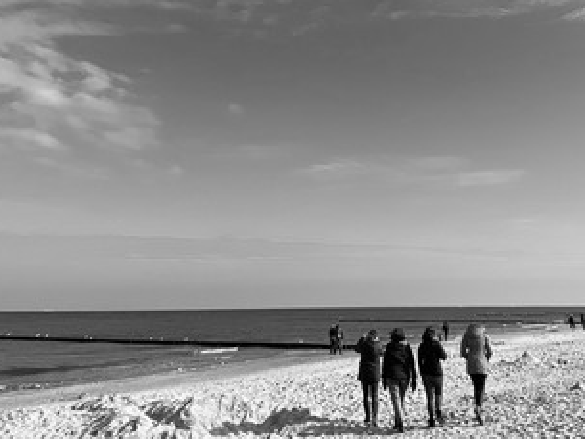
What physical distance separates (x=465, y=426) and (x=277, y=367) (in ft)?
96.4

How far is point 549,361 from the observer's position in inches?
1151

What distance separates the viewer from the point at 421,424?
1528 centimetres

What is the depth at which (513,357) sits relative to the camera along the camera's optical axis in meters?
33.5

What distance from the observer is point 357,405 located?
19341 millimetres

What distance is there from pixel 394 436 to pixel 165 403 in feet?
18.1

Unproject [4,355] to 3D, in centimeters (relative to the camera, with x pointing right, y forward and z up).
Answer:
(-2648, 6650, -1291)

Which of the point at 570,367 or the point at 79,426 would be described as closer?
the point at 79,426

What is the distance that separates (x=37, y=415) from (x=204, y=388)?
12485 millimetres

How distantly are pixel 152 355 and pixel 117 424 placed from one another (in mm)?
52147

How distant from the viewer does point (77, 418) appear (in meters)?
16.5

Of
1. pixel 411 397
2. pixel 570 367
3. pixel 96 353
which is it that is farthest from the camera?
pixel 96 353

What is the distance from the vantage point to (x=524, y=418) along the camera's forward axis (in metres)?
14.5

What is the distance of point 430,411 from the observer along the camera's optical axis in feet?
47.9

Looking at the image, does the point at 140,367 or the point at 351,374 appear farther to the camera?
the point at 140,367

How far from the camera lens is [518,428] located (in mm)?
13427

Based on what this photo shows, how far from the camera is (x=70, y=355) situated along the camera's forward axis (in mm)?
68719

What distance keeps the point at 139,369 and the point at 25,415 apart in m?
30.4

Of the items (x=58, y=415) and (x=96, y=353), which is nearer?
(x=58, y=415)

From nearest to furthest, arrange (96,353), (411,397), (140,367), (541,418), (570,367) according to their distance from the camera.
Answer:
(541,418)
(411,397)
(570,367)
(140,367)
(96,353)

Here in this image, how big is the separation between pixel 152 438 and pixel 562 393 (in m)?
11.1

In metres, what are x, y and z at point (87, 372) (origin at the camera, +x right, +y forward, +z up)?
(-13.63, 47.49, -10.57)

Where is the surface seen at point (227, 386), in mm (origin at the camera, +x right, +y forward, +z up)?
(-2719, 30499, -7615)
